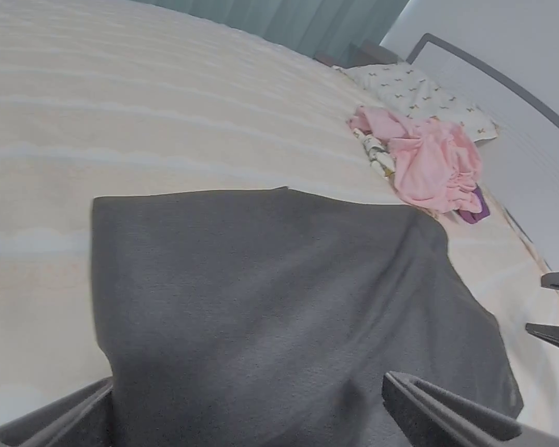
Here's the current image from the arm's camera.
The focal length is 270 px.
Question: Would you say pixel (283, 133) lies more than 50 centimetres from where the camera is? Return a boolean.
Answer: false

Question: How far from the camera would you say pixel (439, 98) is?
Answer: Looks like 102.0 centimetres.

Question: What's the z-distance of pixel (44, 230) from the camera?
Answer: 10.7 centimetres.

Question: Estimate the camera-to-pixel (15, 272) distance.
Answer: I'd estimate 8.6 centimetres.

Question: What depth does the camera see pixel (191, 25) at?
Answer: About 65.9 centimetres.

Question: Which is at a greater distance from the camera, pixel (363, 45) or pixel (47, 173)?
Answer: Pixel (363, 45) lies farther out.

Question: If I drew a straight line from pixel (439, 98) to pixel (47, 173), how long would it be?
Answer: 131.8 centimetres or so.

